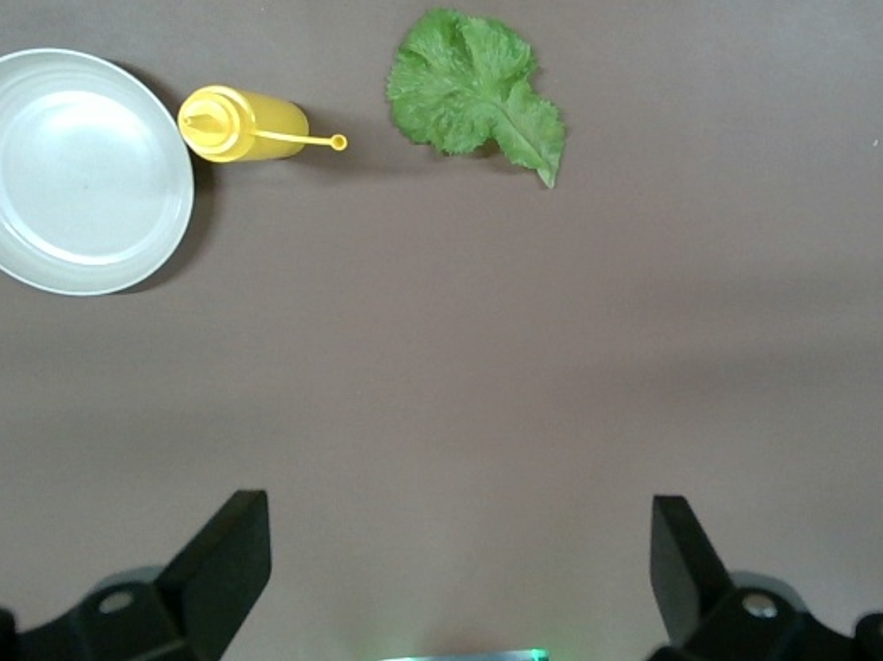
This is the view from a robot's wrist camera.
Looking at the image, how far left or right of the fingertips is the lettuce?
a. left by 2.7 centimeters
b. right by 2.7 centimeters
a
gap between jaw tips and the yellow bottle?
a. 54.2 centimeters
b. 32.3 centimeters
b
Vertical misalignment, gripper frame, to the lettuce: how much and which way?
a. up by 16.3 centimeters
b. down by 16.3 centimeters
a
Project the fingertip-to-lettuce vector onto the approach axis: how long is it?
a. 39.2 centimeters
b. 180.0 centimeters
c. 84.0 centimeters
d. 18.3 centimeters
a
